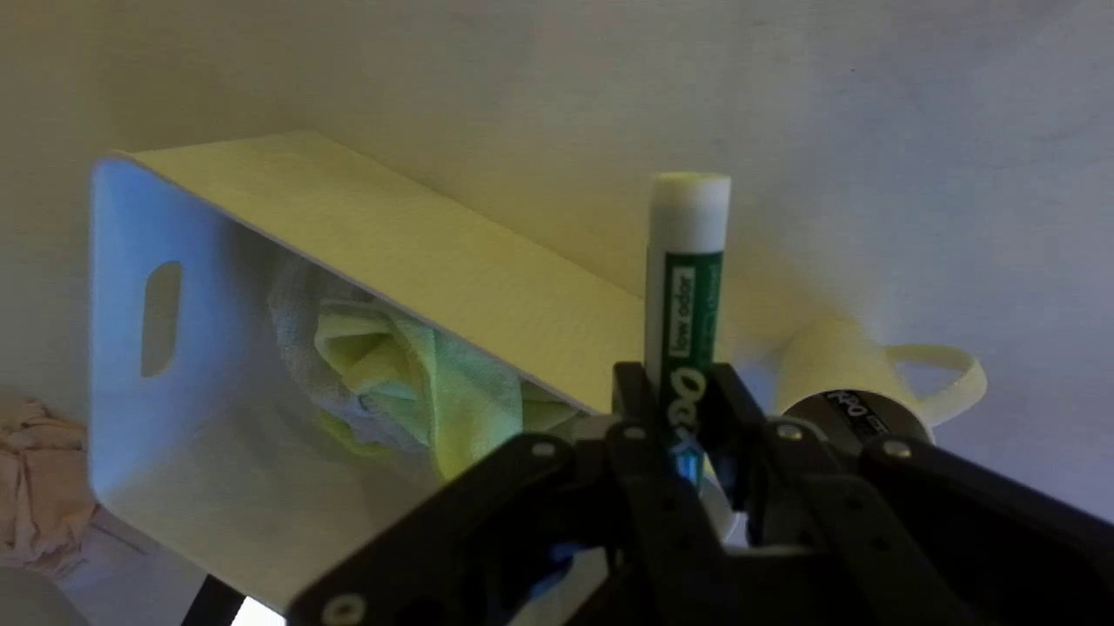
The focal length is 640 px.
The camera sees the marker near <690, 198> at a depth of six inches.
